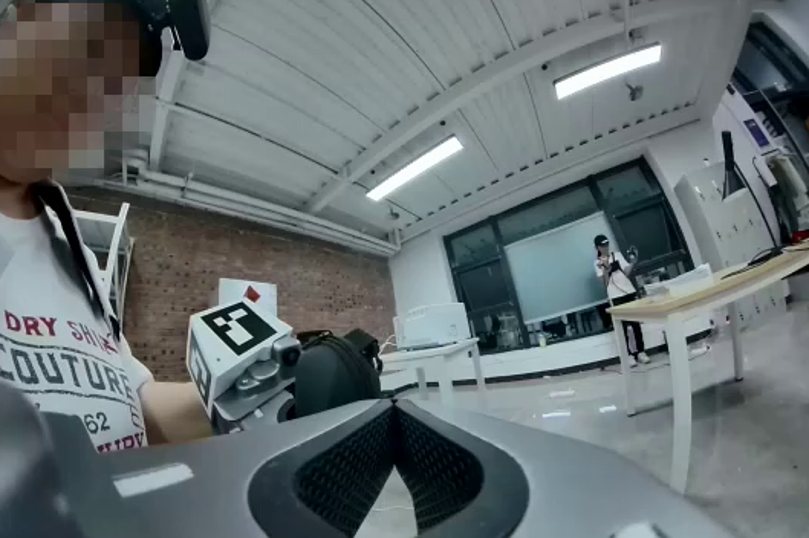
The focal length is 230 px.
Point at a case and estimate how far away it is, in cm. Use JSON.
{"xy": [334, 367], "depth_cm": 13.2}
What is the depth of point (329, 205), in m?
3.191
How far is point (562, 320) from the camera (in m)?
2.816
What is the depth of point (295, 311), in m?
2.874
